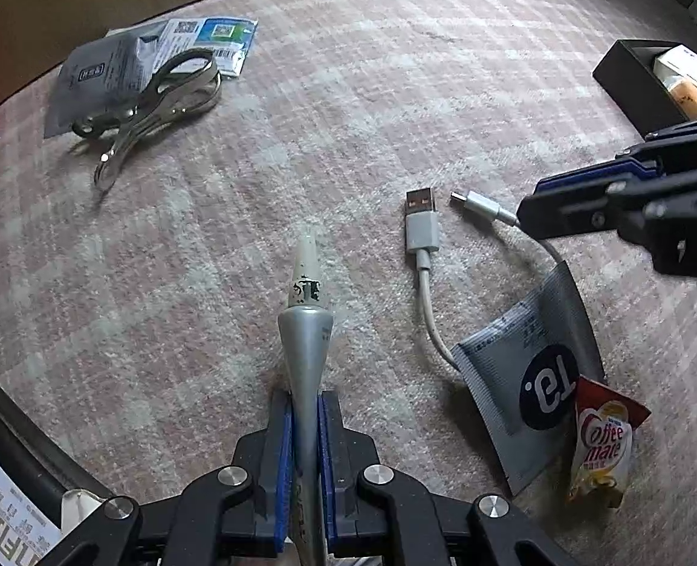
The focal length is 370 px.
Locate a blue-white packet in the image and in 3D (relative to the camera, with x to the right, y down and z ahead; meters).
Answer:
[216, 35], at (-0.067, -0.139, 0.163)

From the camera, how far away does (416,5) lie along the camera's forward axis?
0.202 meters

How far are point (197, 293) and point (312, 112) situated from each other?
9.7 centimetres

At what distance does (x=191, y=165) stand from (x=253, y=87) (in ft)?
0.175

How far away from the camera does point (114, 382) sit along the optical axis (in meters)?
0.116

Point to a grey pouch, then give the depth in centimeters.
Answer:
(95, 77), 14.1 centimeters

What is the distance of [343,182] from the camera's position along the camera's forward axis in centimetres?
15.1

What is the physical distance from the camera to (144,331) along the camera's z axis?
124 mm

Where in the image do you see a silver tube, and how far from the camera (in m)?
(307, 343), 0.103 m

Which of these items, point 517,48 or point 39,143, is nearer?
point 39,143

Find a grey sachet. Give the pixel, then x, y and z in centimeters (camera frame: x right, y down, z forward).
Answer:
[531, 379], at (7.3, 3.7, 13.2)

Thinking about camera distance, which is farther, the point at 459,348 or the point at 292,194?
the point at 292,194

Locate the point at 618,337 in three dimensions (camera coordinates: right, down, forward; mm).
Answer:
(139, 25, 152)

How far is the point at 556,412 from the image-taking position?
134mm

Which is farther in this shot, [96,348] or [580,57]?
[580,57]

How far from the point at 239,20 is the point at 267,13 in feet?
0.077

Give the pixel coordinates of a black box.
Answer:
(639,77)

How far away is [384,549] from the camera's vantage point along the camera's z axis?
61 millimetres

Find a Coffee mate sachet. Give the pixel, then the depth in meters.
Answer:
(603,452), 0.119 meters

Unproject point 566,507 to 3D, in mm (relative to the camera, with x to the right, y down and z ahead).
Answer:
(103, 98, 126)

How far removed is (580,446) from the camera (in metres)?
0.128

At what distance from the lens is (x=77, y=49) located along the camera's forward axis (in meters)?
0.146

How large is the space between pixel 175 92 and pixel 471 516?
7.19 inches
